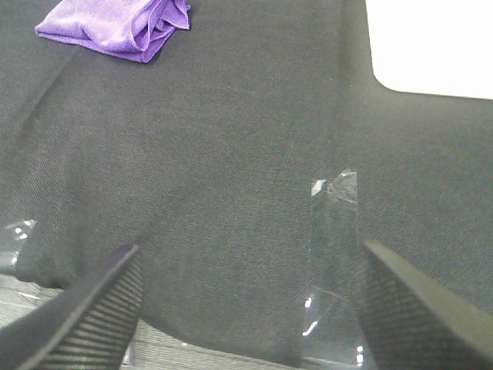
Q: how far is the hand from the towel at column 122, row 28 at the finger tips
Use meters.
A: 0.439
